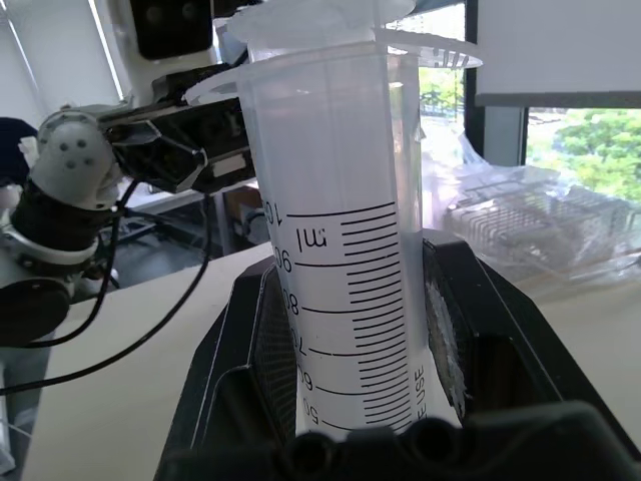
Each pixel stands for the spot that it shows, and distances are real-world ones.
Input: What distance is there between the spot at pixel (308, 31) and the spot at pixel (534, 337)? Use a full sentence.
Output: The spot at pixel (308, 31) and the spot at pixel (534, 337) are 6.4 cm apart.
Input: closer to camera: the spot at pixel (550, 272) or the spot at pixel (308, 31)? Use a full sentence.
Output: Of the spot at pixel (550, 272) and the spot at pixel (308, 31), the one in front from the camera's view is the spot at pixel (308, 31).
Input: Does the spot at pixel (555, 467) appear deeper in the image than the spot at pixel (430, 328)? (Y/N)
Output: N
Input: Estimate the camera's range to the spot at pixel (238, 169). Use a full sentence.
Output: Measured from the camera, the spot at pixel (238, 169) is 19.1 cm away.
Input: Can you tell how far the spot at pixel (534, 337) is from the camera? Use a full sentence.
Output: In camera coordinates, the spot at pixel (534, 337) has a depth of 6.2 cm.
